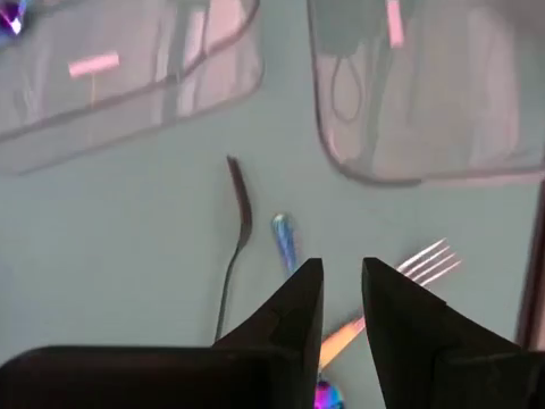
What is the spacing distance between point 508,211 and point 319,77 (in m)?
0.17

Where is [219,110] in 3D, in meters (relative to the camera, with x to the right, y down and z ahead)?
(-0.039, -0.070, 0.280)

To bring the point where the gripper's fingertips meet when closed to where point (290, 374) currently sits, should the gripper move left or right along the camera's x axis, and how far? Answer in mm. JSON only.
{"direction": "left", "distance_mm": 18}

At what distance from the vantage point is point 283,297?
0.254 feet

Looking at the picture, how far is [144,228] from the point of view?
11.20 inches

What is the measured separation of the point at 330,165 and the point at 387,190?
0.151ft

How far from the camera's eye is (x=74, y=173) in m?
0.29

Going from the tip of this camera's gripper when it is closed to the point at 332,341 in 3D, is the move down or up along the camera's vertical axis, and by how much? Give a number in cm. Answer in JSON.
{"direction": "down", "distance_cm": 7.8}

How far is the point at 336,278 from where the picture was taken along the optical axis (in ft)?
0.89

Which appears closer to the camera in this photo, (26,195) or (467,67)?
(467,67)

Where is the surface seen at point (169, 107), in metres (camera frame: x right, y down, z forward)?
(-0.076, -0.073, 0.283)

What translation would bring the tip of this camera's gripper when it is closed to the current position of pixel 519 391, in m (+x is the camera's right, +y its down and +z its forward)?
(0.006, -0.001, -0.072)

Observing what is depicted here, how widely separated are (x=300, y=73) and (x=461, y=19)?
0.13 m

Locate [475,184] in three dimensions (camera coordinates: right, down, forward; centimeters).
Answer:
(15.1, -1.5, 26.1)

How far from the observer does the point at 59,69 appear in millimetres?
291

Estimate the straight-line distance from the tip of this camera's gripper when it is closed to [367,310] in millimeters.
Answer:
17

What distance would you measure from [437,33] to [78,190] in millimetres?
294

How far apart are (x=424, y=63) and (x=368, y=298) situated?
0.23 m

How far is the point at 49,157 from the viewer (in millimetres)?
291

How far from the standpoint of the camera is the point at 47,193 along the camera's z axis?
0.955 feet

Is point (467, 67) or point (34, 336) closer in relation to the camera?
point (467, 67)

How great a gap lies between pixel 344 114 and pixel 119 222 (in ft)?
0.61

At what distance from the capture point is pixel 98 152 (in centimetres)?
28.8

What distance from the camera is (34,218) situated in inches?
11.49
